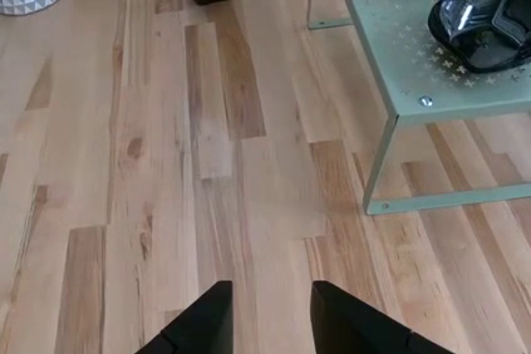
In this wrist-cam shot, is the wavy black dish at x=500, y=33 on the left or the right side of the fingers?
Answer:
right
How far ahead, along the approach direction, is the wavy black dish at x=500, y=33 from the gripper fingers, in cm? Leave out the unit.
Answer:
22.3
